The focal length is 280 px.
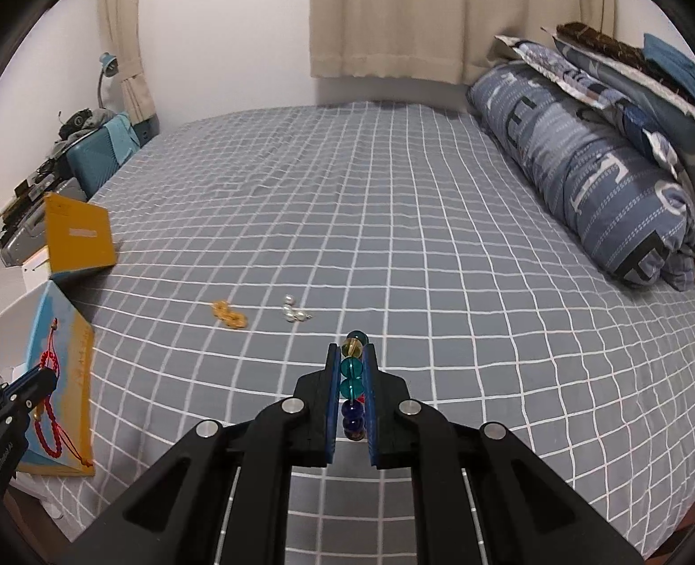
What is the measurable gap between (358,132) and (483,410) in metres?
0.792

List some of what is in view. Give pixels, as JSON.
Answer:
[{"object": "multicoloured bead bracelet", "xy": [352, 382]}]

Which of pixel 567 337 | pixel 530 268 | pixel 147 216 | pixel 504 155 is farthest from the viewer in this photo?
pixel 504 155

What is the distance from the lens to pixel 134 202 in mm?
599

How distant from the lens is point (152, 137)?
99.5 cm

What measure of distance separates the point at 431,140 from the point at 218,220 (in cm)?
62.3

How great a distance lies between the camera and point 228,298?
1.102 feet

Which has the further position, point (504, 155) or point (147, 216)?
point (504, 155)

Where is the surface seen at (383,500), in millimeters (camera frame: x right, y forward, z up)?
(28, 174, -180)

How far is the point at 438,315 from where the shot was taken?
30.4cm

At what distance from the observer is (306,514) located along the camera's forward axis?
6.49 inches

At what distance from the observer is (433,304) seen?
1.040 ft

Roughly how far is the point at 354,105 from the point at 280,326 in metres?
0.917

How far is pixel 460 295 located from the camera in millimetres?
324

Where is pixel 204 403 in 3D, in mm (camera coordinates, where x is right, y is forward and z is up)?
(-145, 233, -121)

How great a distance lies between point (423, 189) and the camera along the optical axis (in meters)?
0.536

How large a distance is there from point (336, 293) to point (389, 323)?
7.6cm

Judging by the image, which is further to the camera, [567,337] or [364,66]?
[364,66]
